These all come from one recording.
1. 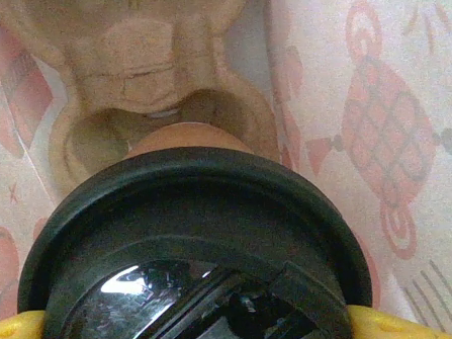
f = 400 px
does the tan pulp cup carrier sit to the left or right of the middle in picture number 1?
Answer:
left
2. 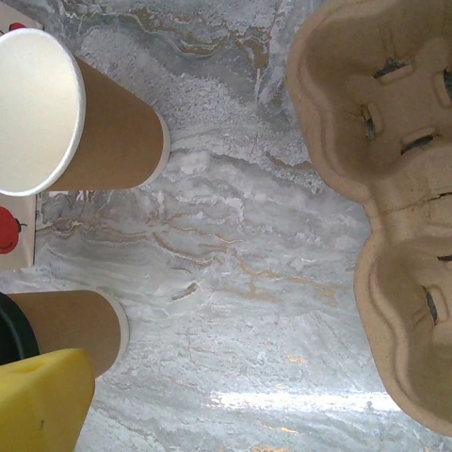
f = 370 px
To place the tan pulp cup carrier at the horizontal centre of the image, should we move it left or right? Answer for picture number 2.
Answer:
left
